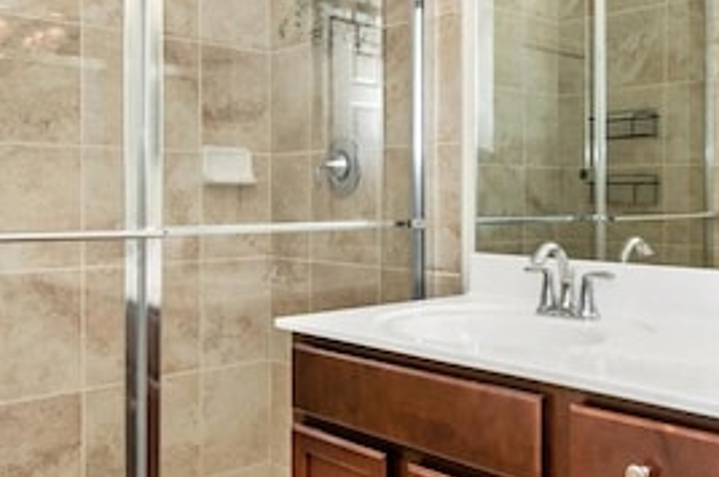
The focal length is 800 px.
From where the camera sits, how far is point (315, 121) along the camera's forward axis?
2358 millimetres

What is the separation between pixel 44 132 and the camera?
7.60 feet

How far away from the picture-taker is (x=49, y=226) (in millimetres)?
2314

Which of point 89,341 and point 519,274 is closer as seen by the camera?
point 519,274

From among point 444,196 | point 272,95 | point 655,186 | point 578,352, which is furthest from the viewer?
point 272,95

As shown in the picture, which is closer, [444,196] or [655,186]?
[655,186]

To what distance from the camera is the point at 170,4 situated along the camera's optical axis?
2222 mm

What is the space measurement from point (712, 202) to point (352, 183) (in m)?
1.01

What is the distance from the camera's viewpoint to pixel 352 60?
2267 mm

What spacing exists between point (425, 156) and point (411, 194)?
107 millimetres

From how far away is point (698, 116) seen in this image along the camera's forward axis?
1.56m

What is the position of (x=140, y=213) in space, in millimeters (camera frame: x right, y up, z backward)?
(-440, 55, -1771)

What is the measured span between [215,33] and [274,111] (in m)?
0.27

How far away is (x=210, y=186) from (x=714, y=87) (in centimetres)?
142

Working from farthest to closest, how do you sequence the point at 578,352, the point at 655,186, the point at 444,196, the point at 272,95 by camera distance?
1. the point at 272,95
2. the point at 444,196
3. the point at 655,186
4. the point at 578,352

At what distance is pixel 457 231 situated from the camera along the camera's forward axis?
80.8 inches

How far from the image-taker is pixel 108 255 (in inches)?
94.5

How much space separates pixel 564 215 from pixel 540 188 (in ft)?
0.32

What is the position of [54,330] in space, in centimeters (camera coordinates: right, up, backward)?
(-81, -25, -239)

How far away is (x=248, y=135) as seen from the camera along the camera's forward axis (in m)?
2.46

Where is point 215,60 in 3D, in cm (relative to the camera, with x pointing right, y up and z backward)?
(-40, 52, -241)

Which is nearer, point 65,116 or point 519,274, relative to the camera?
point 519,274

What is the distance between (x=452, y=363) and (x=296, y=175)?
3.95ft
